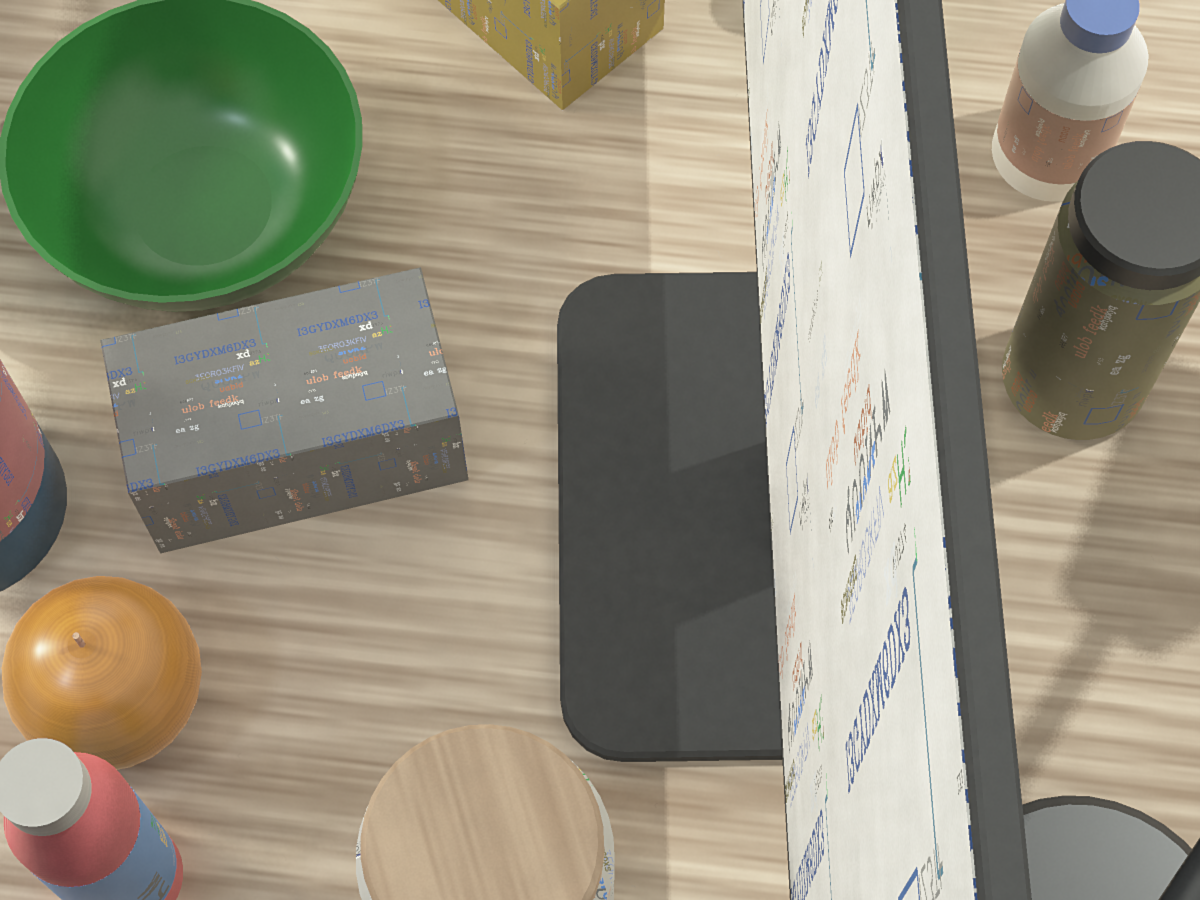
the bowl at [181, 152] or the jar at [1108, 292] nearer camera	The jar.
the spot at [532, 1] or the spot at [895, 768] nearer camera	The spot at [895, 768].
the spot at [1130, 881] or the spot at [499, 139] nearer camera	The spot at [1130, 881].
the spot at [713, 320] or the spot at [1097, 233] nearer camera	The spot at [1097, 233].
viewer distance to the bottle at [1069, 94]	0.876 meters.
